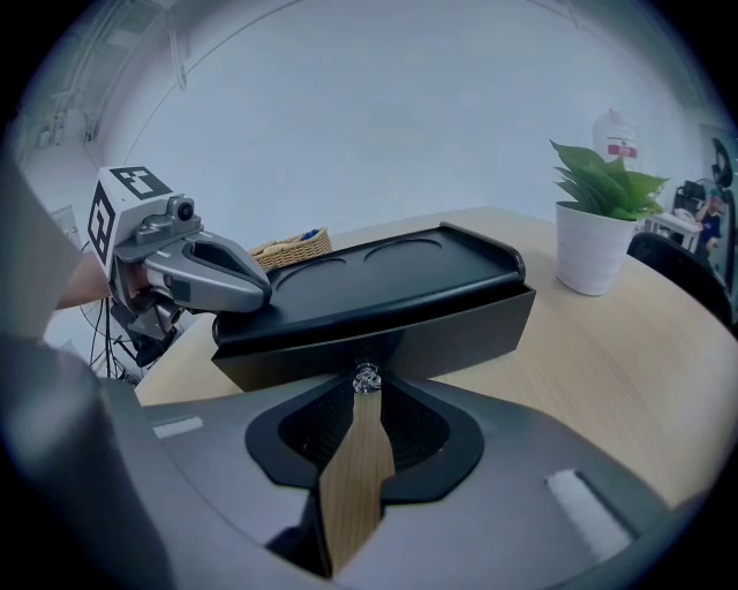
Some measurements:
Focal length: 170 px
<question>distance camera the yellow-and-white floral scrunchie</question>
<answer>I don't see any yellow-and-white floral scrunchie in this image.</answer>
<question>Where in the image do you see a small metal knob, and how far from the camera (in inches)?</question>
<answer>(x=367, y=378), 4 inches</answer>
